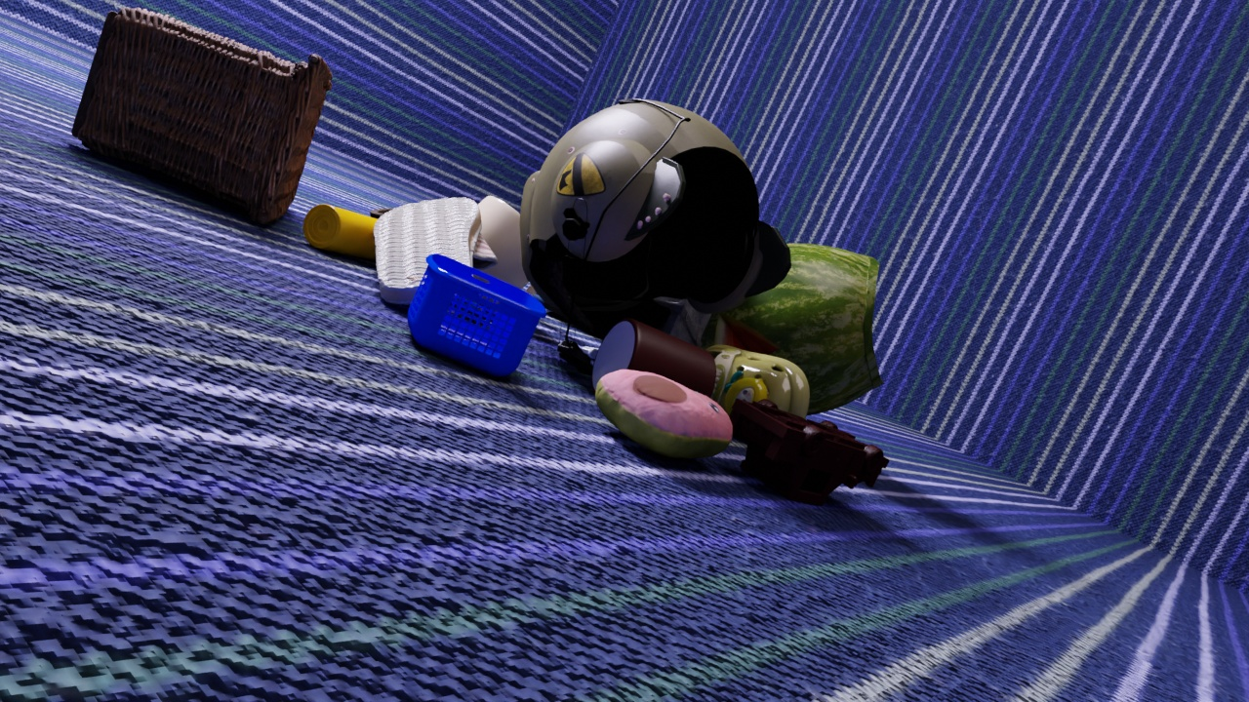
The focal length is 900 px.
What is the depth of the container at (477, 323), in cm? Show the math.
Edge pixels: (415, 293), (529, 342)
Real span ≈ 9.4 cm
Span in the image = √((529 - 415)² + (342 - 293)²) = 124 px
Depth = focal length × real span / span in the image = 900 × 9.4 / 124 = 68.2 cm
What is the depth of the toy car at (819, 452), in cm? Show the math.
Edge pixels: (730, 411), (886, 466)
Real span ≈ 13.8 cm
Span in the image = √((886 - 730)² + (466 - 411)²) = 165 px
Depth = focal length × real span / span in the image = 900 × 13.8 / 165 = 75.3 cm
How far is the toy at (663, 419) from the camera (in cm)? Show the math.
Edge pixels: (595, 386), (729, 444)
Real span ≈ 10.8 cm
Span in the image = √((729 - 595)² + (444 - 386)²) = 146 px
Depth = focal length × real span / span in the image = 900 × 10.8 / 146 = 66.6 cm
